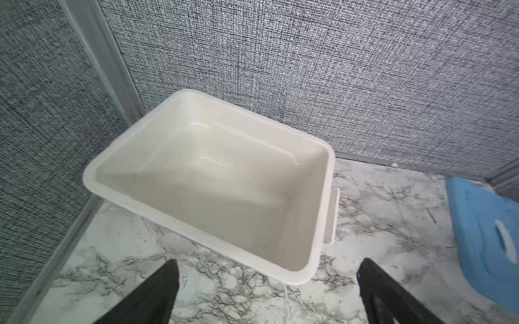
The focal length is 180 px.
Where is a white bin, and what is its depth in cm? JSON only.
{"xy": [202, 241], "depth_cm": 21.4}
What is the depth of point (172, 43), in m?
0.40
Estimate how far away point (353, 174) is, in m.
0.54
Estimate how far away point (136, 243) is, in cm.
35.3
